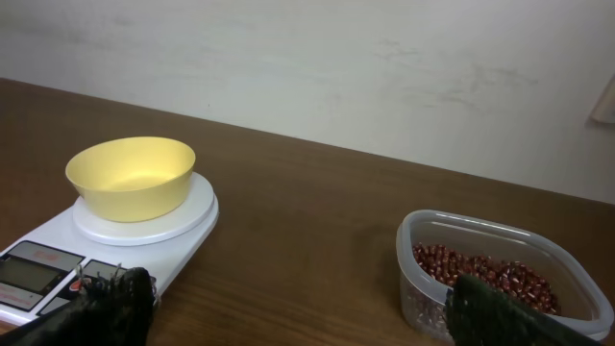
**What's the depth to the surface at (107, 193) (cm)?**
27.4 centimetres

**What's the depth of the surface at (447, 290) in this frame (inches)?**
9.1 inches

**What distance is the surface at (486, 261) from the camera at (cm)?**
30.7 centimetres

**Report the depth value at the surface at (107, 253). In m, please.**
0.290 metres

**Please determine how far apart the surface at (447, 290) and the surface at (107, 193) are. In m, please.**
0.293 metres

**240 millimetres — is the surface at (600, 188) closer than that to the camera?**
no

